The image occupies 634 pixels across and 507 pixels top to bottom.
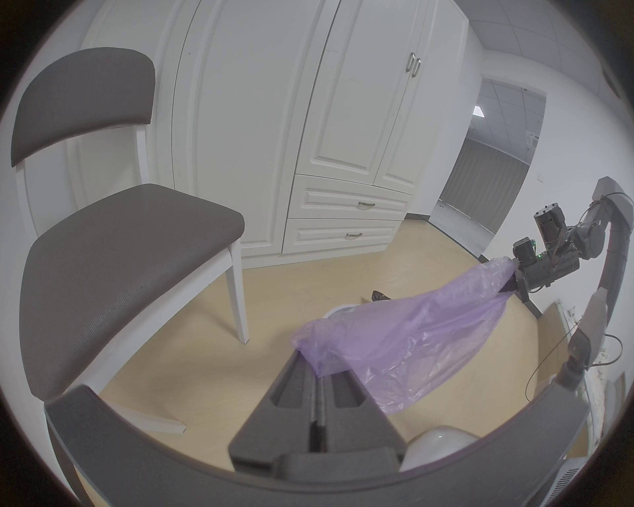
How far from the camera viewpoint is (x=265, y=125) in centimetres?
43.0

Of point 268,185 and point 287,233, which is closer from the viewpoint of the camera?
point 268,185

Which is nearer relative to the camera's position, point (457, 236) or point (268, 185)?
point (268, 185)

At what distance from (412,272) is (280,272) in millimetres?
870

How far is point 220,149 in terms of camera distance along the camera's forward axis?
16.42 inches

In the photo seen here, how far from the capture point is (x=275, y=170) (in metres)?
0.539

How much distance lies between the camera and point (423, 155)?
775 mm

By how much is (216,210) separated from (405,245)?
148.6 cm

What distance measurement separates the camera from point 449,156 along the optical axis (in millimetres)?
1697

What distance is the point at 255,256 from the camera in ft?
2.446

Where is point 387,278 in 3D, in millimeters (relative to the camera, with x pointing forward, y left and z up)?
(962, -413, -141)

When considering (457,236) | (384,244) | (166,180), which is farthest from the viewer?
(457,236)

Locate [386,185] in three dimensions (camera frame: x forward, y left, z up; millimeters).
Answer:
(801, -354, 353)

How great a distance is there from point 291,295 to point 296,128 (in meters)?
0.629

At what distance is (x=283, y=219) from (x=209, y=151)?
36.4 centimetres

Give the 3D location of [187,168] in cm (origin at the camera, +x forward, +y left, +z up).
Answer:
(40.3, 38.6, 25.5)

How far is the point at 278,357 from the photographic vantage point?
19.26 inches

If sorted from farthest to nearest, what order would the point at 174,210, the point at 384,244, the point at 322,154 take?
the point at 384,244
the point at 322,154
the point at 174,210

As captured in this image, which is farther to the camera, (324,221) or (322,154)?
(324,221)

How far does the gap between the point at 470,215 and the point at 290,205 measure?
262.20 inches

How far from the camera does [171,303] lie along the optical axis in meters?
0.177

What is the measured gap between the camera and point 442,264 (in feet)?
4.267

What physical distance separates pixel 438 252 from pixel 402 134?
1.293m
